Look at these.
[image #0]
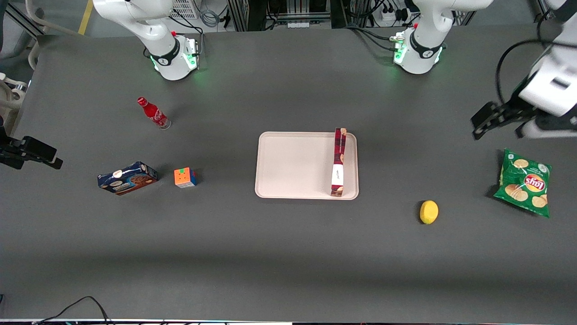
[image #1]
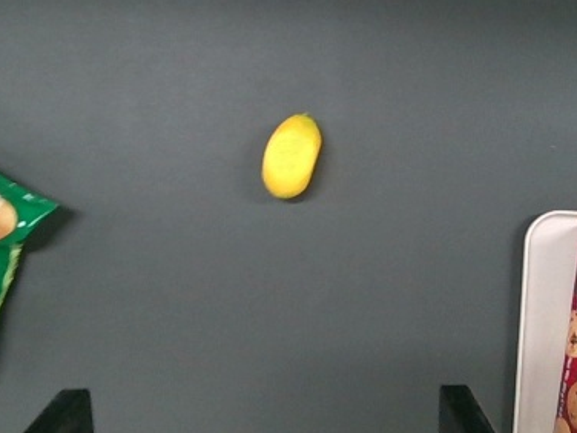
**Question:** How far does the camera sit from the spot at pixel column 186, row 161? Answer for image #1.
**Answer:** Around 60.6 centimeters.

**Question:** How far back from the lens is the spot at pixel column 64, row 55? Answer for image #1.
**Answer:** Around 60.6 centimeters.

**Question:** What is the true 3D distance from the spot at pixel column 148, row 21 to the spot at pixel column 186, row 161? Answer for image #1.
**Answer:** Around 14.9 centimeters.

